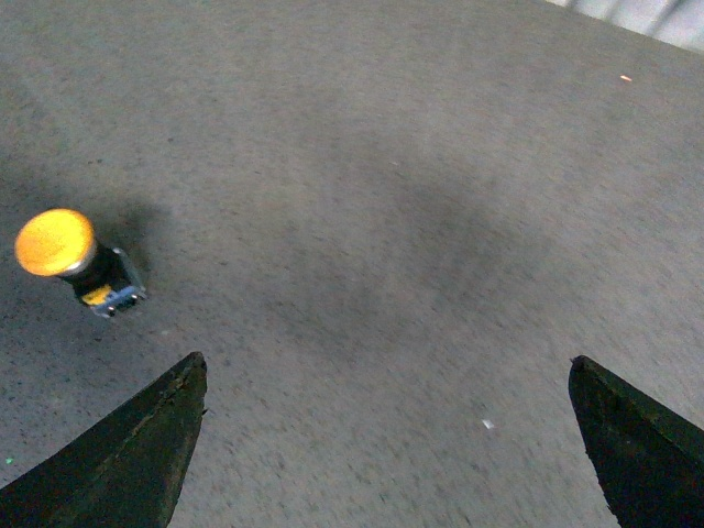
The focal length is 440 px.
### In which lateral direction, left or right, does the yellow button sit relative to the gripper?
left

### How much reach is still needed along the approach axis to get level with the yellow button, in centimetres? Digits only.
12.8

